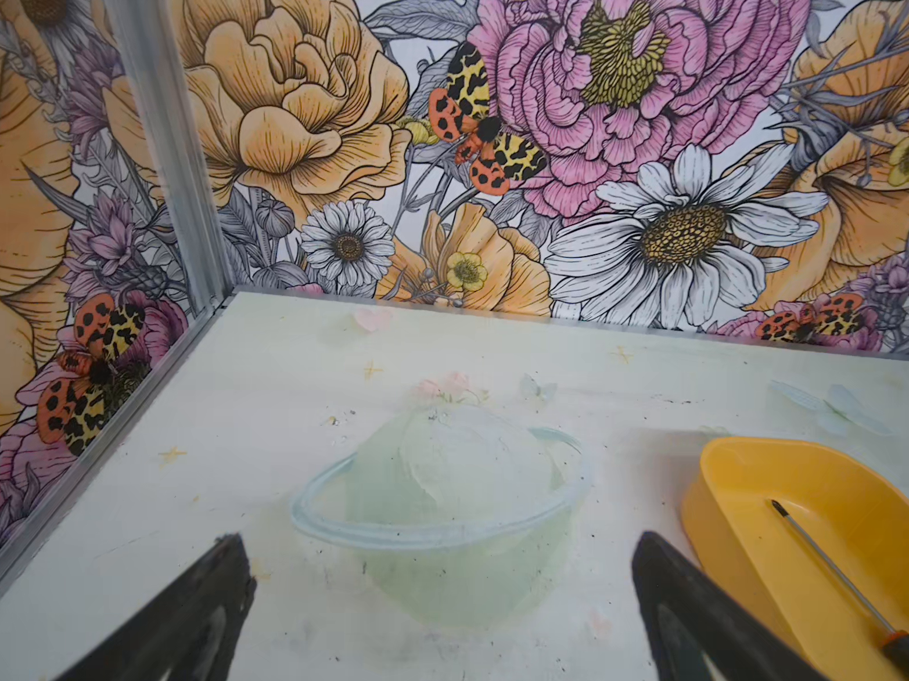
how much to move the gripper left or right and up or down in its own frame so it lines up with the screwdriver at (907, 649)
33.0 cm to the right, then 22.1 cm down
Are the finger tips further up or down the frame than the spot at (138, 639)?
up
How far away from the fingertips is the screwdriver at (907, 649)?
40.7 cm
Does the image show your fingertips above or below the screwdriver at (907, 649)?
above
